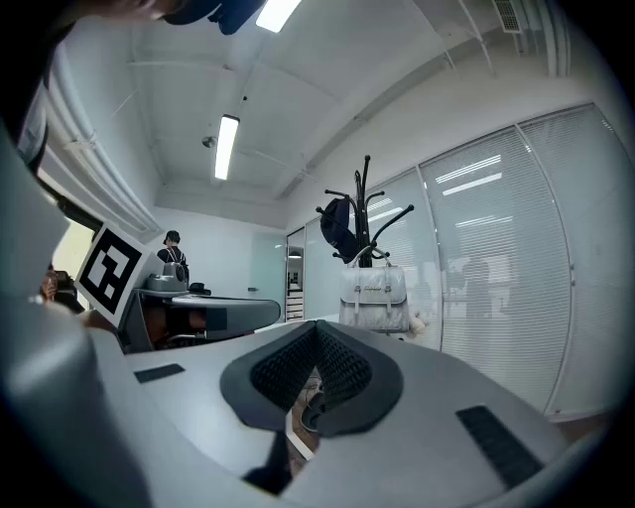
The bag at <373, 299> or pixel <227, 139>, farther from camera? -> pixel <227, 139>
Tell me the distance between the camera and pixel <202, 153>. Give it in meters. Leave out the unit. -> 1.97
Which of these two is further from the camera: pixel <297, 295>, pixel <196, 291>? -> pixel <297, 295>
Which has more distance from the camera: pixel <314, 211> or pixel <260, 233>? -> pixel <260, 233>
Give me the range from the camera to pixel <419, 176>. Give it in meters. Leave out the unit. -> 1.28
